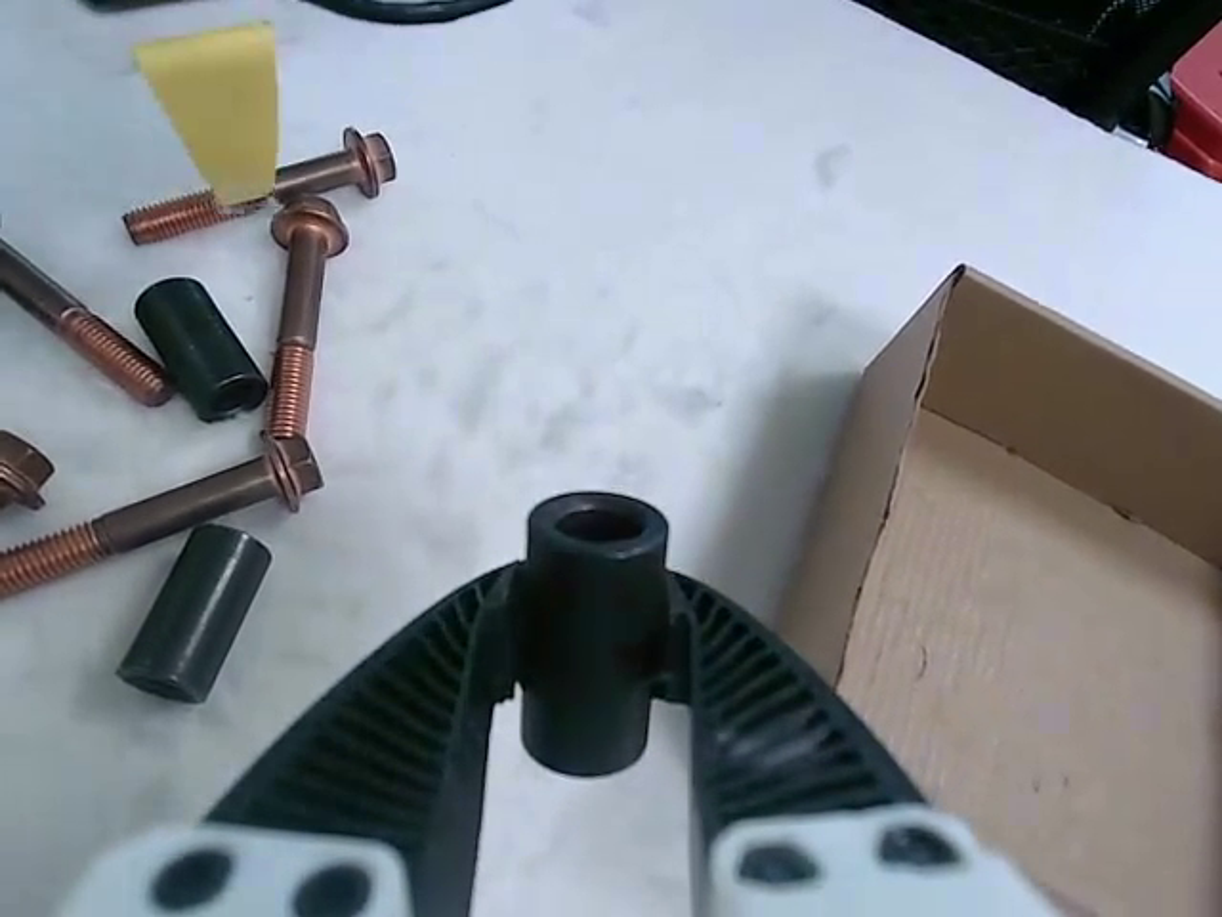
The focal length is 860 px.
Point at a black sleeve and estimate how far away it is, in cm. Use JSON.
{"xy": [594, 642], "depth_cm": 11.6}
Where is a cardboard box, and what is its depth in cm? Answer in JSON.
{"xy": [1030, 575], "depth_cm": 25.2}
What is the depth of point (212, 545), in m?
0.185
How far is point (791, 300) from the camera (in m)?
0.288
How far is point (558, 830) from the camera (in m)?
0.188
